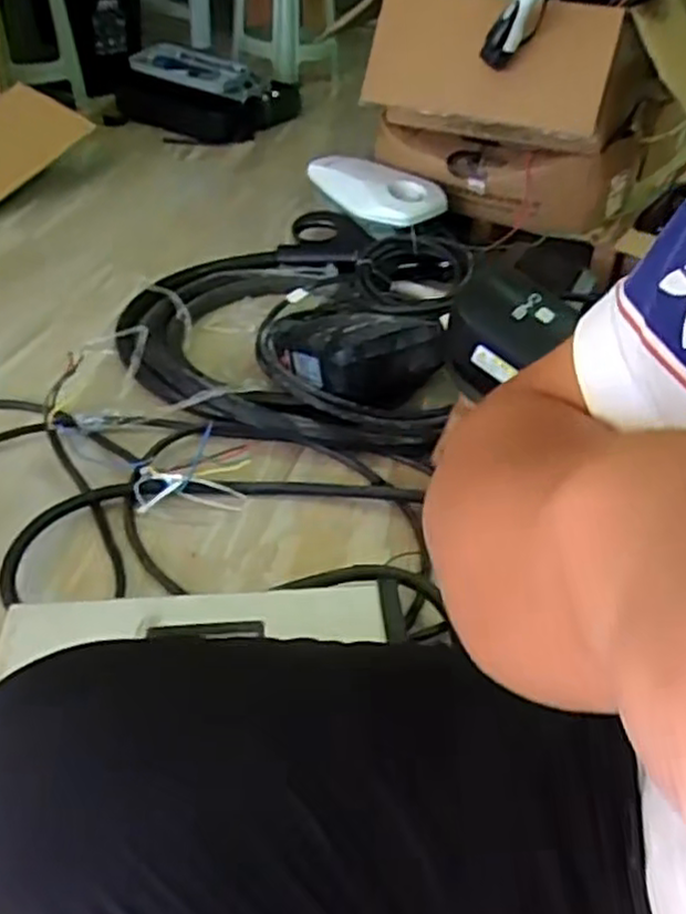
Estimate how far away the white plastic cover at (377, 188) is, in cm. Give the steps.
Edges: (307, 165), (447, 210)
True span ≈ 35.0 cm
Span in pixels = √((447 - 307)² + (210 - 165)²) = 147 px
Focal length ≈ 760 px
Depth = focal length · true span / span in pixels = 760 · 35.0 / 147 = 181.0 cm
